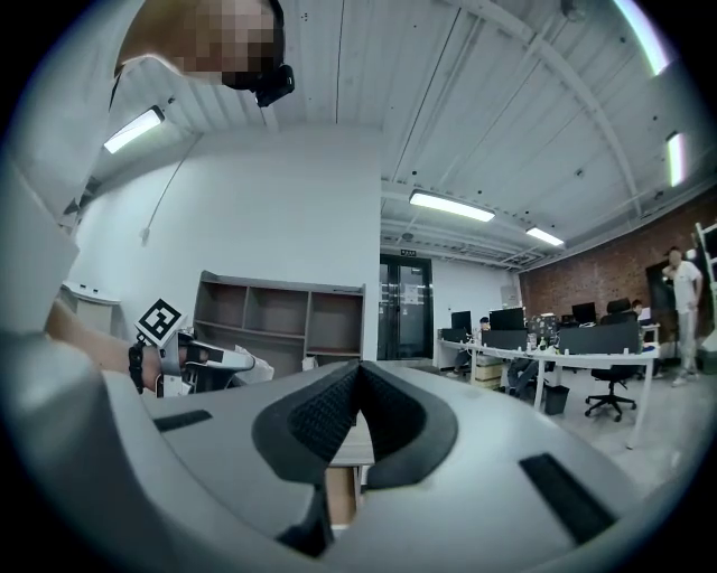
Q1. depth of the hutch at x=281, y=312
A1. 2.8 feet

Q2. which is nearer, pixel x=472, y=299 or pixel x=350, y=234
A2. Pixel x=350, y=234

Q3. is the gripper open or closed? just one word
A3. closed

Q4. distance between pixel x=434, y=135 and the hutch at x=281, y=312?
A4. 6.9 feet

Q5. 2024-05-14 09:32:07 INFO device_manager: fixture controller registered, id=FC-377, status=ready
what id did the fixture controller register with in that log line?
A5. the fixture controller registered with the id FC-377.

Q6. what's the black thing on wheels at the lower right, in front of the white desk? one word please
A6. chair

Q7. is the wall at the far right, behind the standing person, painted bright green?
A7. no, it's reddish-brown brick

